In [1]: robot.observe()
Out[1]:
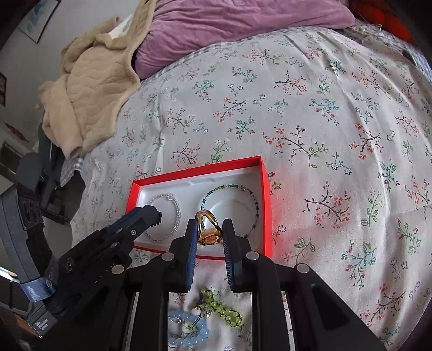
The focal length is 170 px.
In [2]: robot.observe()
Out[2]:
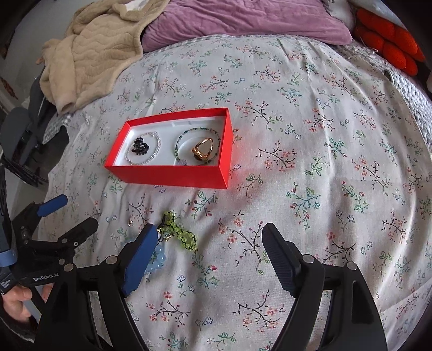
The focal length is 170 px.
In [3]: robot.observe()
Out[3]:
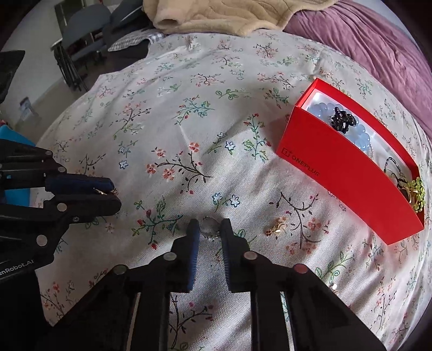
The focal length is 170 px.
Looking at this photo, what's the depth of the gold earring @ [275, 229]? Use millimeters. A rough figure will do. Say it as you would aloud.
one hundred eighteen millimetres
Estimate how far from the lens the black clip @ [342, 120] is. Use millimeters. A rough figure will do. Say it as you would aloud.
one hundred eight millimetres
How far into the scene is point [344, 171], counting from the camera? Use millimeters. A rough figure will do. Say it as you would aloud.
one hundred three millimetres
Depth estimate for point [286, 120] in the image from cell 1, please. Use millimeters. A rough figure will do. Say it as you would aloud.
two hundred four millimetres
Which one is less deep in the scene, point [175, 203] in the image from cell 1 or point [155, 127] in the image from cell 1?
point [175, 203] in the image from cell 1
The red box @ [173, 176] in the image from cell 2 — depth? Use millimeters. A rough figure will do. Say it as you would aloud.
two hundred eight millimetres
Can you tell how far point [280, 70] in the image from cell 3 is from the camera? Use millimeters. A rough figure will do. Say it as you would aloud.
two hundred twenty-eight millimetres
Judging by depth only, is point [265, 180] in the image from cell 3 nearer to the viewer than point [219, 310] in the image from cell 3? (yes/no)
no
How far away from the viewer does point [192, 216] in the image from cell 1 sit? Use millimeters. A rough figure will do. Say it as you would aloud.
one hundred eighty-five millimetres
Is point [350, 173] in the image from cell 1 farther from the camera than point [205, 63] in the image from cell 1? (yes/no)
no
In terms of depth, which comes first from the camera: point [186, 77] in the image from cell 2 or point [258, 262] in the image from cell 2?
point [258, 262] in the image from cell 2
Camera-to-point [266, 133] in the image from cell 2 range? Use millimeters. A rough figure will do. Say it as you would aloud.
two hundred thirty-seven millimetres
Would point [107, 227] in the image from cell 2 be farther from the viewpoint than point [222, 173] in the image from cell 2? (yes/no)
yes
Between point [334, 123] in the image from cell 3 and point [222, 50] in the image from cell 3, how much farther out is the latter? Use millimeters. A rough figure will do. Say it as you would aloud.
one hundred eighty-three millimetres
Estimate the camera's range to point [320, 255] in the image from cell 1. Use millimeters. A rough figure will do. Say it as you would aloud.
one hundred twenty-seven millimetres
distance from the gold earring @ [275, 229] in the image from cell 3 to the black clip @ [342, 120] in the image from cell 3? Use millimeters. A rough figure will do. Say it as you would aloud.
one hundred seventeen millimetres
